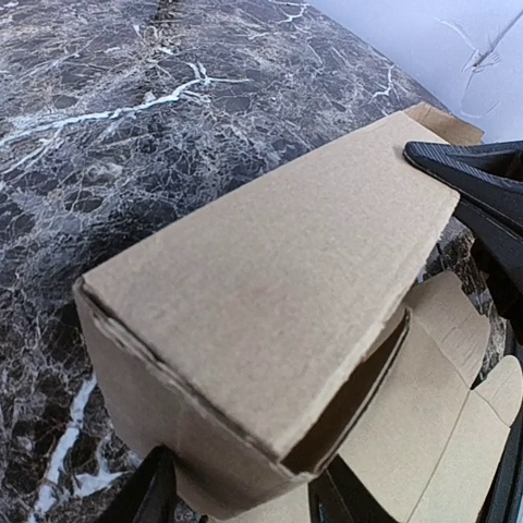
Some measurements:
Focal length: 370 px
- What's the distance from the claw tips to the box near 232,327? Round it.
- The box near 232,327 is 0.05 meters away.
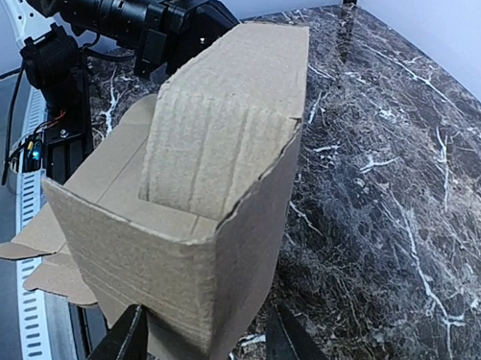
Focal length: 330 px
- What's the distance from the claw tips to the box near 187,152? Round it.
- The box near 187,152 is 0.06 meters away.
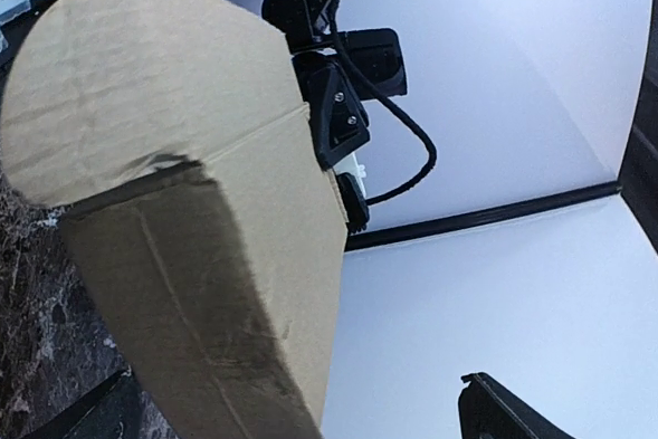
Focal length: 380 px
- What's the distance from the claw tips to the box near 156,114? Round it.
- The box near 156,114 is 0.08 meters away.
